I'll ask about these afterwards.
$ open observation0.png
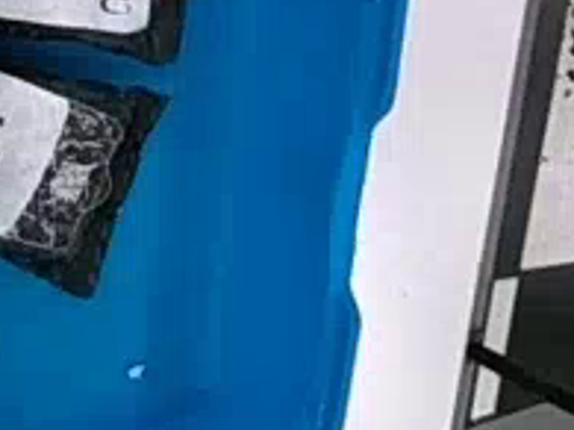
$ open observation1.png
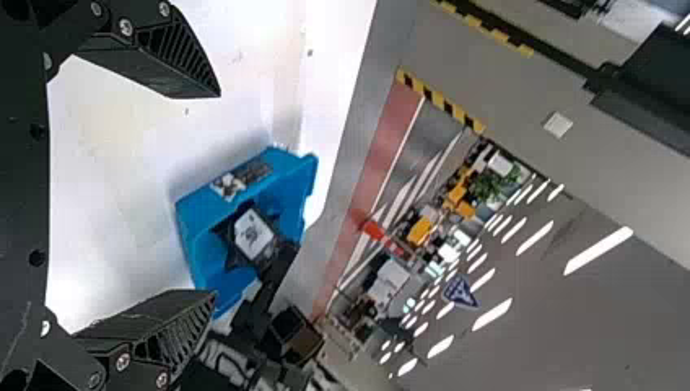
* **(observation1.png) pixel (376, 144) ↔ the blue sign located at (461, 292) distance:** 2.520 meters
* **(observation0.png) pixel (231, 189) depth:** 0.305 meters
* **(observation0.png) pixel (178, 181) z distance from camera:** 0.297 meters
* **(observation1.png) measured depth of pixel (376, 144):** 3.490 meters
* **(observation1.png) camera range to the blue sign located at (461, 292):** 4.716 meters
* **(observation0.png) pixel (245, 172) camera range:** 0.301 meters
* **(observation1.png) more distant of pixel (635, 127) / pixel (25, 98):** Pixel (635, 127)
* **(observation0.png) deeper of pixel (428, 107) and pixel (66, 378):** Pixel (428, 107)
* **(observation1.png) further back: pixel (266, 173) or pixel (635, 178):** Pixel (635, 178)
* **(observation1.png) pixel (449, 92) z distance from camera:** 2.529 meters
